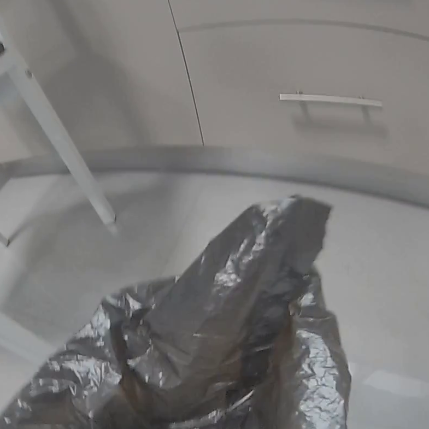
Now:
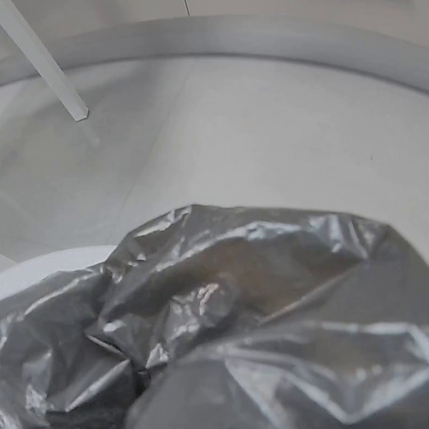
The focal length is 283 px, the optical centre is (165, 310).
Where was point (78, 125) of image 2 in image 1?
[106, 229]
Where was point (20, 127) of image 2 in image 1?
[53, 220]
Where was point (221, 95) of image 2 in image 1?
[227, 213]
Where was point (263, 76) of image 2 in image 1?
[262, 196]
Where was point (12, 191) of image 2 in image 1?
[46, 279]
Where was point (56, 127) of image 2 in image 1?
[86, 227]
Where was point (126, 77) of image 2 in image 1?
[148, 188]
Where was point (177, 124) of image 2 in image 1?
[191, 238]
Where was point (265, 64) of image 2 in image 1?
[263, 183]
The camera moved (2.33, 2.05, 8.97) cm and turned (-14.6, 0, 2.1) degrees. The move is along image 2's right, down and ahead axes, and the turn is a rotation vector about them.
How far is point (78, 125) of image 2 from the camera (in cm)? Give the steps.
Same point in image 1: (106, 229)
Lens distortion: too large to triangulate
Estimated depth ~ 47.8 cm
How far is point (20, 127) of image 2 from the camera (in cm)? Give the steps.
Same point in image 1: (53, 220)
Lens distortion: too large to triangulate
Estimated depth ~ 54.1 cm
